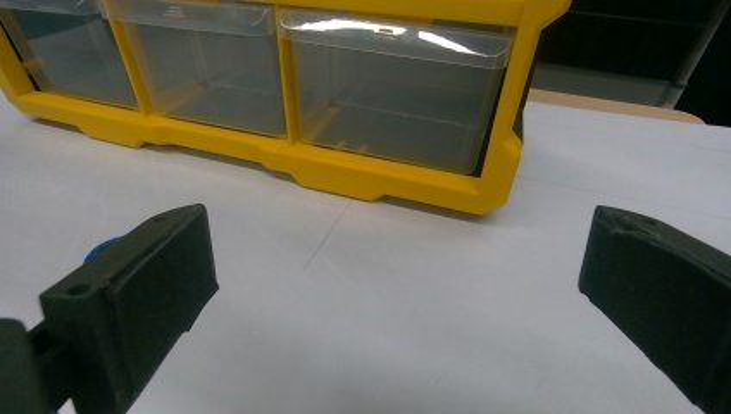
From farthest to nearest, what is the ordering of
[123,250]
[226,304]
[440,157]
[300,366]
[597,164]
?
1. [597,164]
2. [440,157]
3. [226,304]
4. [300,366]
5. [123,250]

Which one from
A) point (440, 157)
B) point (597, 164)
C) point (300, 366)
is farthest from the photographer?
point (597, 164)

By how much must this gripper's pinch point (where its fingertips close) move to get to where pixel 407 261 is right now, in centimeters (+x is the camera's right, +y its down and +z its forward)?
(1.4, 2.3, 9.0)

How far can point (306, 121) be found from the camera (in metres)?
0.234

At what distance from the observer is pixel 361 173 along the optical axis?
22.6 centimetres

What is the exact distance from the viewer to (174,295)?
7.0 centimetres

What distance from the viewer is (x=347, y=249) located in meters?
0.208

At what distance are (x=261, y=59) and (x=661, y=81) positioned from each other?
148.6 cm

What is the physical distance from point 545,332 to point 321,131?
6.47 inches

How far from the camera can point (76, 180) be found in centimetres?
25.3

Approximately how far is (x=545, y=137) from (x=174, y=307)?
318mm

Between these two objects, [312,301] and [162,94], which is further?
[162,94]

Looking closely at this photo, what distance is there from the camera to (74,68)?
0.276 m

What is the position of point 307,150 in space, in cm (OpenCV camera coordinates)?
(-3.6, -3.5, 23.9)

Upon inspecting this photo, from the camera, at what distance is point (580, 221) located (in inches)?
9.01

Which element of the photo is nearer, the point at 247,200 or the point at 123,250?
the point at 123,250

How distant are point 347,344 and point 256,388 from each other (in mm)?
41

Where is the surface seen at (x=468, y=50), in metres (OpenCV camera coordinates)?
(0.047, -0.071, 0.169)

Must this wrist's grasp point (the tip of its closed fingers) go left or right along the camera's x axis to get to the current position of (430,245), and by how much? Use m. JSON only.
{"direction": "right", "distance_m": 0.028}

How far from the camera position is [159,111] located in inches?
10.70

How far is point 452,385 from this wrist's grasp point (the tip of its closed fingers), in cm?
8.0

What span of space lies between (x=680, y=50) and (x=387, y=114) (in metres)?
1.426

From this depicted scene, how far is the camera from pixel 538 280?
19.3cm

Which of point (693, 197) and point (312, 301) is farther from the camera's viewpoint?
point (693, 197)

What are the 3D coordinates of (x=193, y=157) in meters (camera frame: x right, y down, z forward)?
(-0.127, -0.036, 0.278)

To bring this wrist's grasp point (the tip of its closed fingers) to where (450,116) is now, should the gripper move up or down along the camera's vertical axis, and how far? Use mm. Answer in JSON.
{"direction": "up", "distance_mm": 56}

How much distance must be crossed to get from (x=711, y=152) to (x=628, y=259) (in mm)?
326
